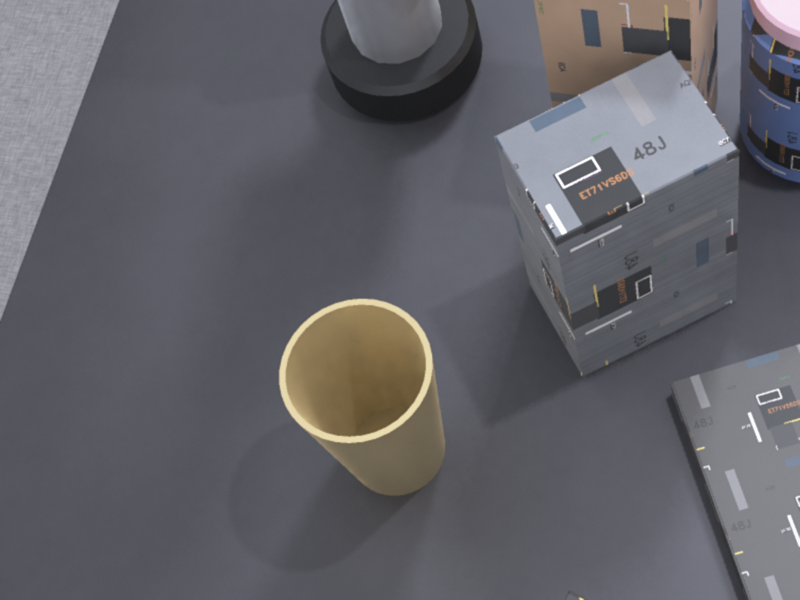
Prompt: distance camera the cup near (367, 391)
(Unit: inches) Round it. Say it as you would aloud.
Response: thirty-two inches

Prompt: What is the depth value of the box near (625, 210) in inches? Round it. Say it as you would aloud.
Response: twenty-seven inches

Prompt: At what distance from the camera does point (544, 31) appear in inches? Round it. Say it as you would aloud.
Response: twenty-nine inches

Prompt: Point (506, 248) is less than 22 inches from camera, true? Reply YES or NO.
Response: NO

Prompt: Tell me the distance from the viewpoint to point (447, 19). (Unit: inches) Round it. Say it as you would aloud.
Response: thirty-five inches

